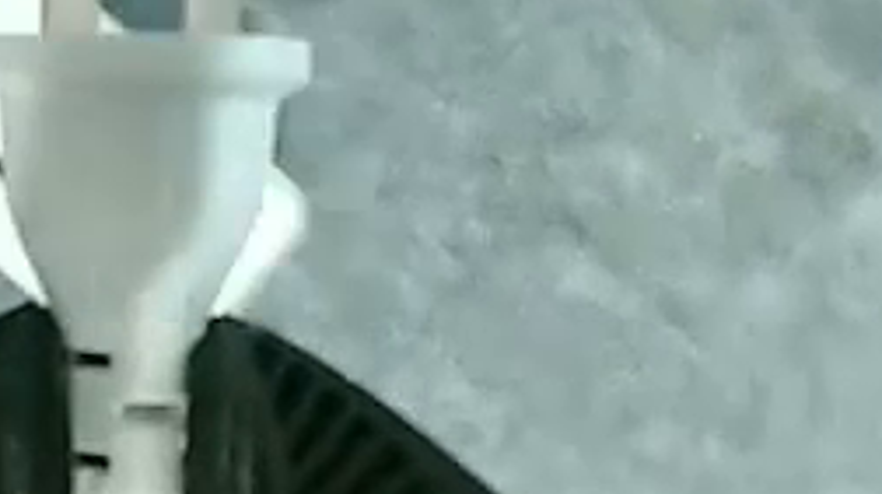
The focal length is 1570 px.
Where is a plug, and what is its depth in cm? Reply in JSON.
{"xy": [141, 138], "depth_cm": 12.4}
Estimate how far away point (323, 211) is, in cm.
20.2
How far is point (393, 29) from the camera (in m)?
0.199
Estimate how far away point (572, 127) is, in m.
0.203
